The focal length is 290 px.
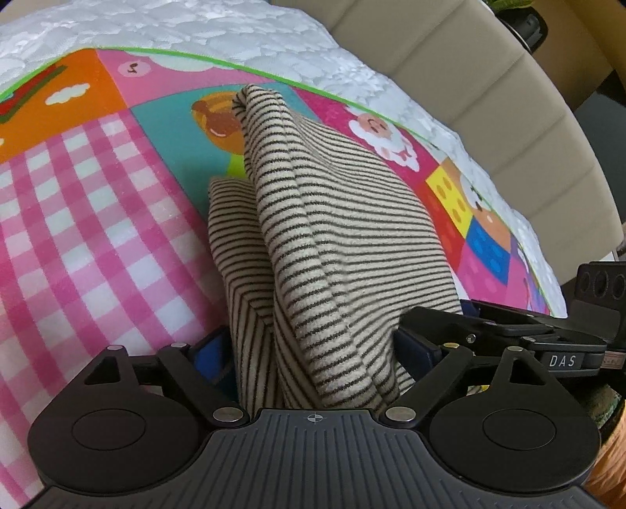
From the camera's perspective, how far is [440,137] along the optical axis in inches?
21.82

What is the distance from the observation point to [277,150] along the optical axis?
10.7cm

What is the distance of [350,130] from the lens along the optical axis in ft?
1.033

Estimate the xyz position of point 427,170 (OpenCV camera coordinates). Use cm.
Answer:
(15.8, -12.3, 37.7)

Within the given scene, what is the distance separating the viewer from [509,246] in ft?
1.400

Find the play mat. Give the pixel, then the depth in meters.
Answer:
(98, 218), 0.129 meters

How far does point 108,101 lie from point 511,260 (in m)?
0.549

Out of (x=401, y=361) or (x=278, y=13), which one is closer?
(x=401, y=361)

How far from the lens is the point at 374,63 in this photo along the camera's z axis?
22.42 inches

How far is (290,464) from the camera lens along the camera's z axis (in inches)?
1.83

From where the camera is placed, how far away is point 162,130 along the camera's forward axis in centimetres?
17.4

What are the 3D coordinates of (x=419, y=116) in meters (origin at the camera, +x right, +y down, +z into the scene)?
(0.221, -0.303, 0.542)

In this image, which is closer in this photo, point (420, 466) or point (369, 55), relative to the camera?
point (420, 466)

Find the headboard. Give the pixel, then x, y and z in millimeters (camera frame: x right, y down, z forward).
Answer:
(488, 97), at (412, -383, 528)

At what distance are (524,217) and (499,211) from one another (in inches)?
8.87

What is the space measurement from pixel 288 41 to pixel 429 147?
0.991 feet

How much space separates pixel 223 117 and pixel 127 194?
0.109 m

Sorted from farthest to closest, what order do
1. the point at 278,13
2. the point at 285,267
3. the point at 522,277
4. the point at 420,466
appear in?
1. the point at 278,13
2. the point at 522,277
3. the point at 285,267
4. the point at 420,466

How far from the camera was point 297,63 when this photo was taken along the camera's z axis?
357 mm
